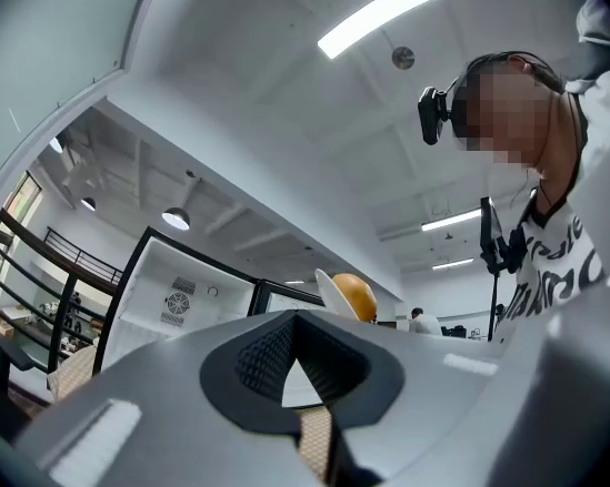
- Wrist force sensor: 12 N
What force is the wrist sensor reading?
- 12 N
- Is the point at (263, 91) set back farther from the camera than the point at (173, 221)? (Y/N)
- N.
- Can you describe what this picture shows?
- A wide-angle view past a grey and black gripper shows a rounded orange object beside a white one, and a person wearing a head-mounted device in a bright room with ceiling lights and a railing.
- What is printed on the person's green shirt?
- The shirt is actually white, with dark lettering on it.
- What's the distance to the point at (398, 152) from the camera position? Give it in m.
- Approx. 2.31 m.
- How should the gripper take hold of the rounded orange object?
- Close the jaws slowly around its sides and use only light force so it isn't crushed or knocked away.
- Work out how far the point at (329, 287) is from the camera's viewpoint. Give it in m.
- Approx. 0.22 m.
- Give me the difference in range between the point at (410, 277) and the point at (361, 143), the first being farther. Give it in m.
- Approx. 3.09 m.
